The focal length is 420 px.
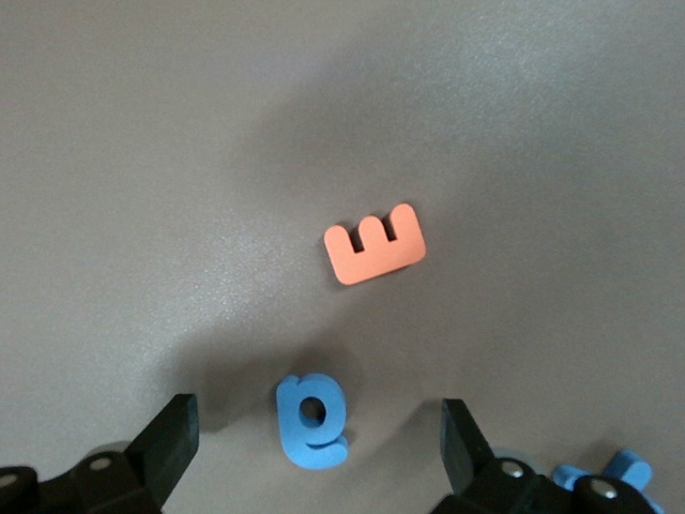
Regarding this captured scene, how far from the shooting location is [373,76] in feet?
0.47

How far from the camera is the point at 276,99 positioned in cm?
14.3

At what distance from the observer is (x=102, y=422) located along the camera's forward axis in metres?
0.15

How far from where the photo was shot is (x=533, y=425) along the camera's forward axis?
0.506 feet

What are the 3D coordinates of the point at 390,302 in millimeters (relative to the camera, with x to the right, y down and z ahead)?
(16, 15, 150)

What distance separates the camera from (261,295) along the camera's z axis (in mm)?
149

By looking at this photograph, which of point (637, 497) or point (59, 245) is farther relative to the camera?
point (59, 245)

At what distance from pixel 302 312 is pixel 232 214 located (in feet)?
0.14

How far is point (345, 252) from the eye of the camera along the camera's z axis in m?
0.14

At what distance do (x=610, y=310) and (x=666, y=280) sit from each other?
0.02 m

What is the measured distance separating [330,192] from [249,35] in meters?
0.06

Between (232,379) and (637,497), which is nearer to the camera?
(637,497)

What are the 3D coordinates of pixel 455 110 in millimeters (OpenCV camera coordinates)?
(38, -52, 144)

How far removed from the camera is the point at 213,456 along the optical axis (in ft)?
0.51

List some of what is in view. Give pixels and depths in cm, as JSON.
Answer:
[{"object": "blue letter", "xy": [311, 420], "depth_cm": 15.2}]

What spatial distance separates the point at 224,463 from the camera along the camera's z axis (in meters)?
0.15

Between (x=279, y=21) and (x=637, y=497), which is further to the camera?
(x=279, y=21)

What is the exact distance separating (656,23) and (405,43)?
3.41 inches
